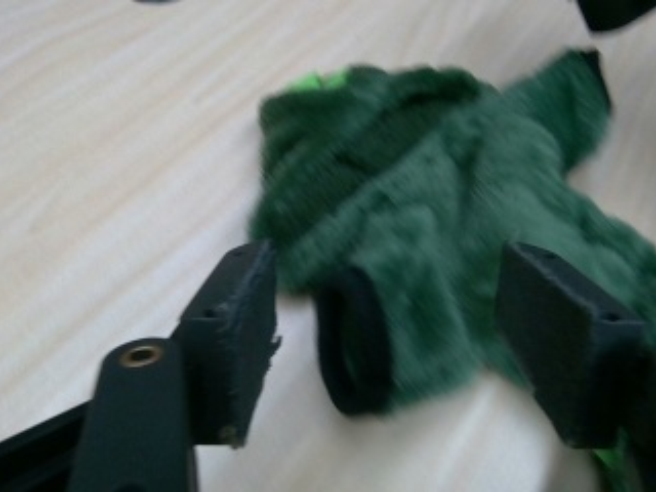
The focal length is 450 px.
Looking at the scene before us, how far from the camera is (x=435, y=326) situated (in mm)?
142

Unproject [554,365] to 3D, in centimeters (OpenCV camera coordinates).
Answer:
(3.9, 2.0, 7.4)

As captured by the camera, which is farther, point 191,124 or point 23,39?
point 23,39

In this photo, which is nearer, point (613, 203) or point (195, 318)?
point (195, 318)

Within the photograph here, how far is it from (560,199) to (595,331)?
113 mm

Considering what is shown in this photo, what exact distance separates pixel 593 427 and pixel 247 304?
59mm

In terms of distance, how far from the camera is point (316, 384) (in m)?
0.171

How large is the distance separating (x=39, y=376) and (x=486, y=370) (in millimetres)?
172

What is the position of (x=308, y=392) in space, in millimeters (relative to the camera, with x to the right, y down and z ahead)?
(-7, 56, 170)

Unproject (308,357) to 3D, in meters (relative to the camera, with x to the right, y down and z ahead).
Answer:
(-0.007, 0.044, 0.176)

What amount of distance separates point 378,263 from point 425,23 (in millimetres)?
209

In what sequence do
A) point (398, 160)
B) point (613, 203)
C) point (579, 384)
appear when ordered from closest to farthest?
1. point (579, 384)
2. point (398, 160)
3. point (613, 203)

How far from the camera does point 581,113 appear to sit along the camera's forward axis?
189 millimetres

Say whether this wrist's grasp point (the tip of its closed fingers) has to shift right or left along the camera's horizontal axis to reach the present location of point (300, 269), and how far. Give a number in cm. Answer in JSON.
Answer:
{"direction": "left", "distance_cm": 2.6}

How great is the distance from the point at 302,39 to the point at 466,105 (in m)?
0.122

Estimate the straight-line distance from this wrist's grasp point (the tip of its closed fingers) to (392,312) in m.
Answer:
0.028

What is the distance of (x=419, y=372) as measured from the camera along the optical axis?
5.36 inches

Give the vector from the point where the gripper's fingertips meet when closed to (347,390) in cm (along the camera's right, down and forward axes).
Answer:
(-0.9, 3.8, 2.8)

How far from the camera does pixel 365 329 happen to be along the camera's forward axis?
12.8 centimetres

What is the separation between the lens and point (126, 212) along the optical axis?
0.674 ft

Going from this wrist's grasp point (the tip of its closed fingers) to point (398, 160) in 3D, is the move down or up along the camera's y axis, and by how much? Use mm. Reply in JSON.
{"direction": "up", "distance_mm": 42}

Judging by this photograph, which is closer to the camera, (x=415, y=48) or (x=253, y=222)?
(x=253, y=222)

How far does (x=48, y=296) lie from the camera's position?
18.5 centimetres

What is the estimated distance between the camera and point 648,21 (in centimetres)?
29.4

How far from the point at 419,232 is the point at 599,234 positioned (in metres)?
0.074

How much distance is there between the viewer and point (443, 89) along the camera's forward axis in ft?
0.669

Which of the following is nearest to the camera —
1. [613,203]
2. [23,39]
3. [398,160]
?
[398,160]
